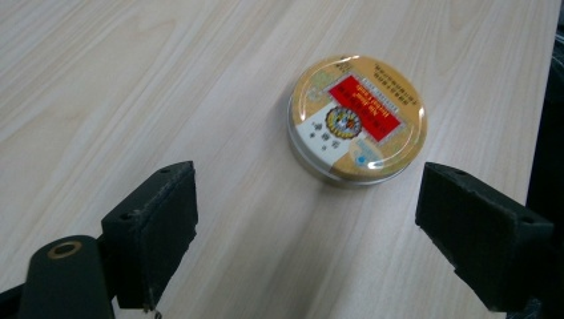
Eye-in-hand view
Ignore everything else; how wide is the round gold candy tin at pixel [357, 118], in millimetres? Looks like 70 millimetres.
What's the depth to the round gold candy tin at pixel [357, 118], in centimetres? About 14.3 centimetres from the camera.
